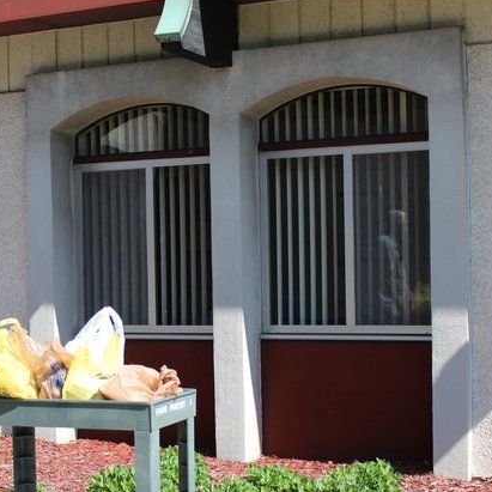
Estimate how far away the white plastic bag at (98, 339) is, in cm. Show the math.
Opposite edges: (65, 345), (124, 345)
Physical span: about 26.2 cm
Span in the image = 124 - 65 = 59 px
Focal length: about 1160 px
Distance from the camera = focal length * physical span / span in the image = 1160 * 26.2 / 59 = 515.1 cm
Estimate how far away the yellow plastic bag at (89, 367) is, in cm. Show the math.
Opposite edges: (86, 343), (86, 400)
Physical span: about 24.1 cm
Span in the image = 400 - 343 = 57 px
Distance from the camera = focal length * physical span / span in the image = 1160 * 24.1 / 57 = 490.5 cm
